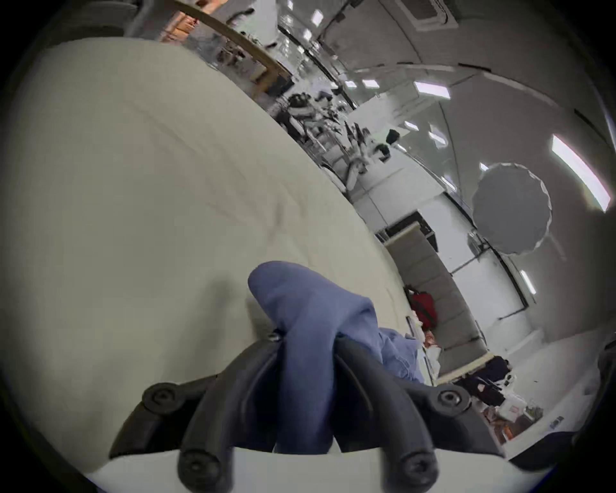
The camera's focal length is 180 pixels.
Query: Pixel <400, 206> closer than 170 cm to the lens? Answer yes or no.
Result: no
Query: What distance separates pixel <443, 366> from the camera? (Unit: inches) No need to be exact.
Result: 29 in
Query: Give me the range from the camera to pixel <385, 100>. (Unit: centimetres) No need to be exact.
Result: 423 cm
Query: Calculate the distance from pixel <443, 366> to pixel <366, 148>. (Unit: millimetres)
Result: 2499 mm
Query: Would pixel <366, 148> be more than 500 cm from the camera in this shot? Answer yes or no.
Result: no
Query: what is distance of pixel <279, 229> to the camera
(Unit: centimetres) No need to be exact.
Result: 24 cm
